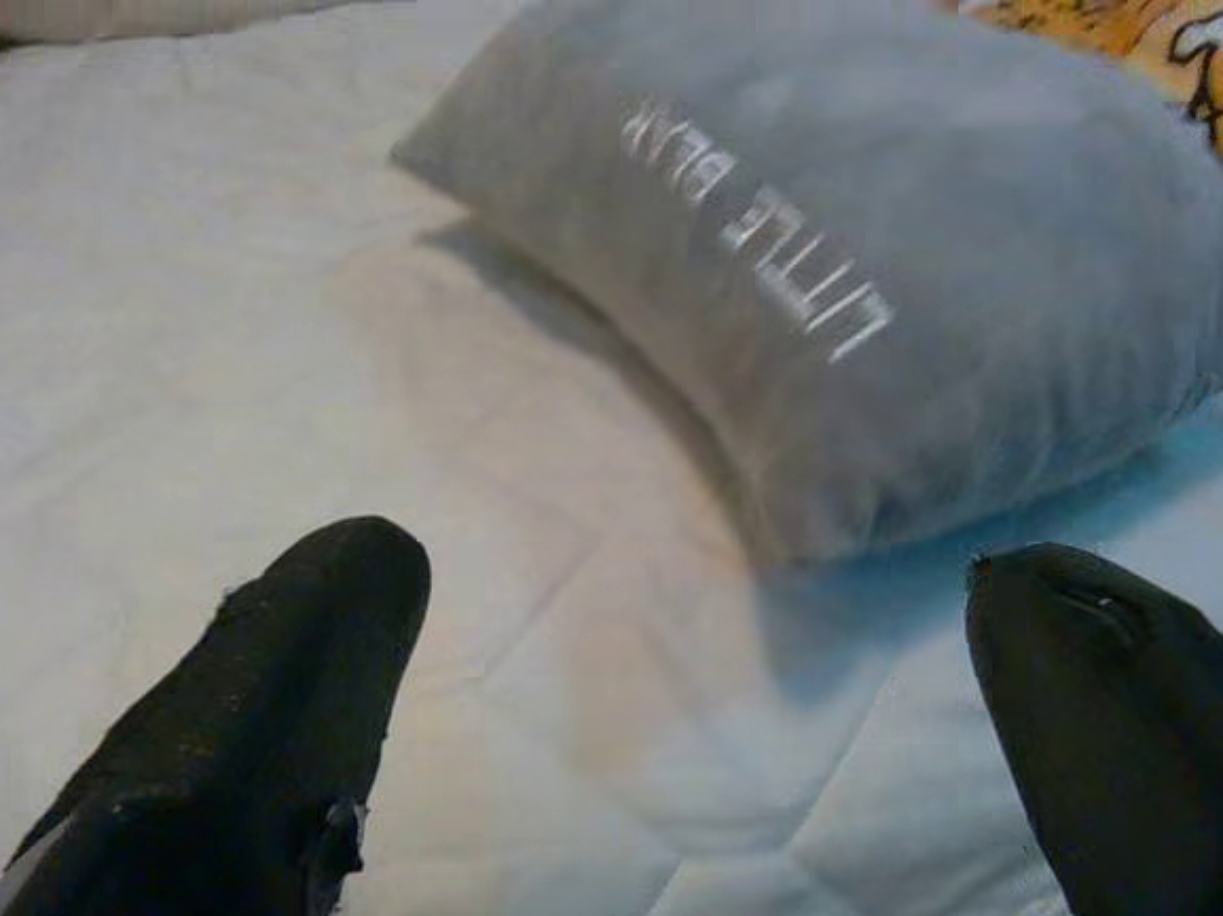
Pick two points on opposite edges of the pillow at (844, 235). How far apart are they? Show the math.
True span ≈ 18.2 cm
Opposite edges: (683, 393), (1043, 43)
Span in the image = sqrt((1043 - 683)^2 + (393 - 43)^2) = 502 px
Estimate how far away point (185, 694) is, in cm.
6.5
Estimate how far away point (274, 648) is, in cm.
7.0
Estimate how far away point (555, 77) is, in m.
0.385
